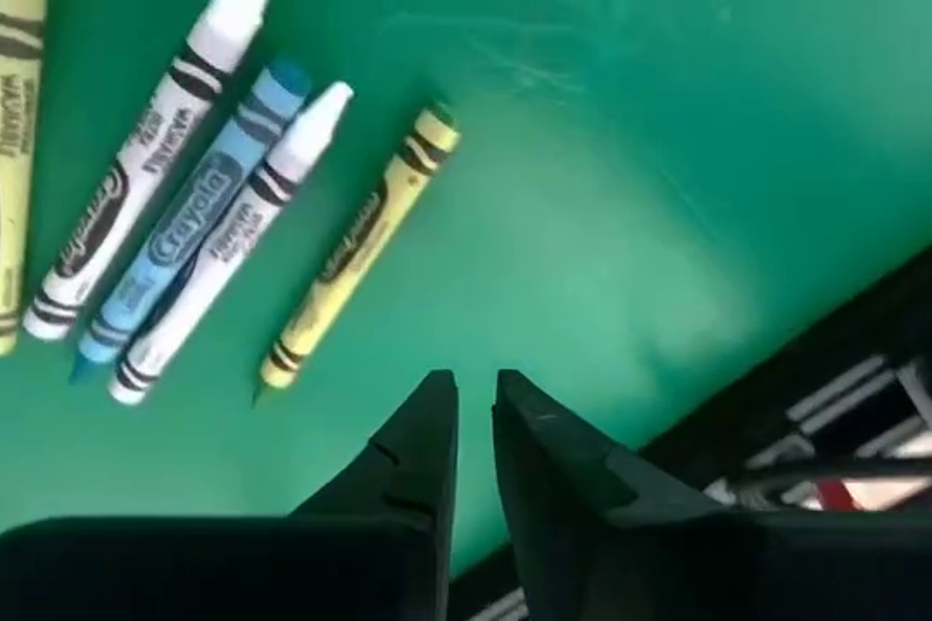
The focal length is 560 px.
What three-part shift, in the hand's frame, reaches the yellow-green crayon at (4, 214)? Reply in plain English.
0.090 m left, 0.035 m up and 0.007 m forward in the hand's frame.

